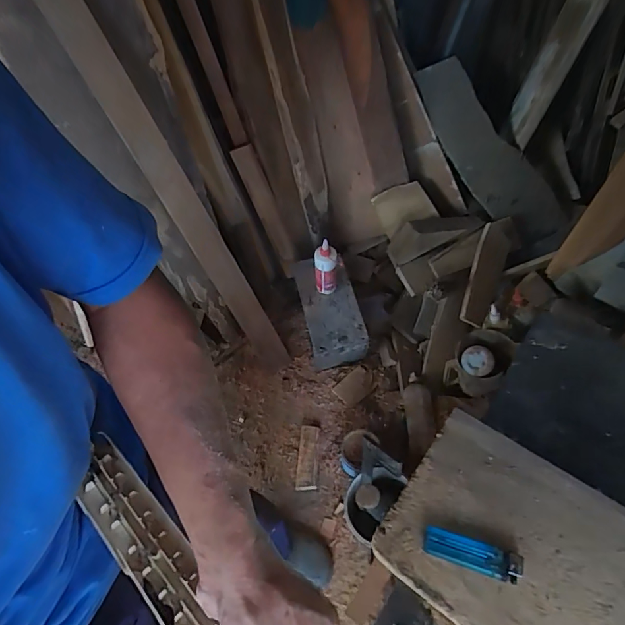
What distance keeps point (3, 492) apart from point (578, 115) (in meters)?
1.861

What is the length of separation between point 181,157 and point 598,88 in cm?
143.9

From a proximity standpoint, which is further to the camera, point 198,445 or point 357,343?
point 357,343

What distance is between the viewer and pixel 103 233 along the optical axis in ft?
0.939

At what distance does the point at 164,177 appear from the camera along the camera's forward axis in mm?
1184

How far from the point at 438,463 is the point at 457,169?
4.534 ft

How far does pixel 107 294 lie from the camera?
30.8 centimetres

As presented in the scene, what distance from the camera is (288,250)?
1.780m

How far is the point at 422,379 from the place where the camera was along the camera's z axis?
134.8 cm

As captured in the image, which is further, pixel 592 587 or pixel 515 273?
pixel 515 273

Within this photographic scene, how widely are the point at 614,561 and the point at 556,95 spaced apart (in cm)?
156.4

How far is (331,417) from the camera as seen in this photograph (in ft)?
4.638

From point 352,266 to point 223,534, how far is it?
60.93 inches

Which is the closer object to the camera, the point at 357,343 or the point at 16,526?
the point at 16,526

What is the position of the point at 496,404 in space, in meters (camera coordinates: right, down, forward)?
(0.208, 0.104, 0.476)

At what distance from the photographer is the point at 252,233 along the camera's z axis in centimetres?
173.5

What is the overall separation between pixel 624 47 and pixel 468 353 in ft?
3.649

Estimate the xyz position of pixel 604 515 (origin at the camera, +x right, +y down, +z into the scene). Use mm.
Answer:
(266, 185, 384)

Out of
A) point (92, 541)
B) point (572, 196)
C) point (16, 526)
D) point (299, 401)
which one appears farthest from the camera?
point (572, 196)

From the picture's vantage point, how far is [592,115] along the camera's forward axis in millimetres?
1481

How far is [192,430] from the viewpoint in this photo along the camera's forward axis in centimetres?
29.8

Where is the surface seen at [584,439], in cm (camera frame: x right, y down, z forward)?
(28.8, 13.4, 44.6)

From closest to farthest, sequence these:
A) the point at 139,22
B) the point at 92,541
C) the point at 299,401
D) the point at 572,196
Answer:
the point at 92,541 < the point at 139,22 < the point at 299,401 < the point at 572,196
